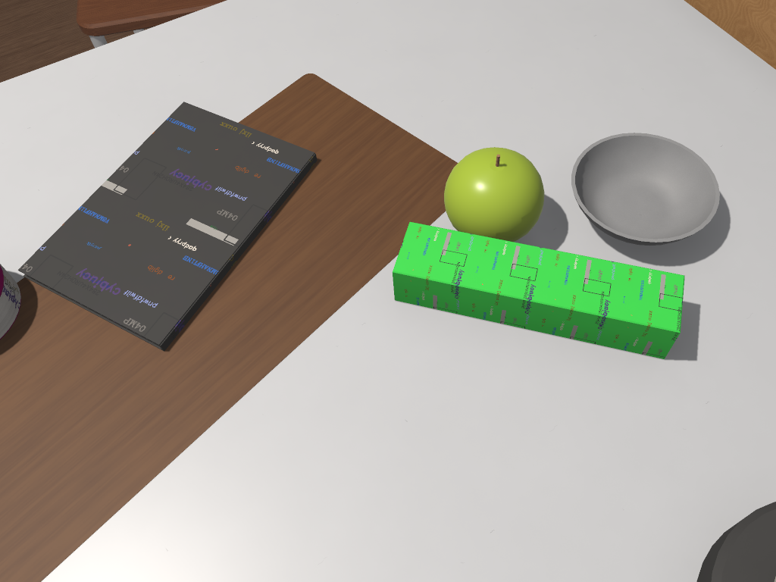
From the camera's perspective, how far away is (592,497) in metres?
0.445

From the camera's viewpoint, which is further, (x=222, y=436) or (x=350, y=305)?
(x=350, y=305)

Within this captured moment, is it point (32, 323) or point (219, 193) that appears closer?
point (32, 323)

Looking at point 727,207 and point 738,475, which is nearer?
point 738,475

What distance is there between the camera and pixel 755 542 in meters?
0.392

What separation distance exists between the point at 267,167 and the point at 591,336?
30.0cm

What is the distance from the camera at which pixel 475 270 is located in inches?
19.48

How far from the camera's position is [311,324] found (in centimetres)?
52.3

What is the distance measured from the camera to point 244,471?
1.527ft

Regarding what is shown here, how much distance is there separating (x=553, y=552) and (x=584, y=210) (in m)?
0.246

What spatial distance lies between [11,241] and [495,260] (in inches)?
15.66

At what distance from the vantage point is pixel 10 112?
66.7 centimetres

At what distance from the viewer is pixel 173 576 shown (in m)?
0.432

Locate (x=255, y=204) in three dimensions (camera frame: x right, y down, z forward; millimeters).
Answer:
(-109, -71, 577)

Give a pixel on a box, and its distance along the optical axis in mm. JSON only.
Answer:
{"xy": [540, 289], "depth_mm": 483}

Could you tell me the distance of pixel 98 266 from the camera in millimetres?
551

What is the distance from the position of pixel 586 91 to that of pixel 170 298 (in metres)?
0.409

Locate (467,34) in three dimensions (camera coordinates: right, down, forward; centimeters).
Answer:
(7.8, -25.4, 69.5)

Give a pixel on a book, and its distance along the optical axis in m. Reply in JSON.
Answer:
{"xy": [170, 223], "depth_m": 0.571}
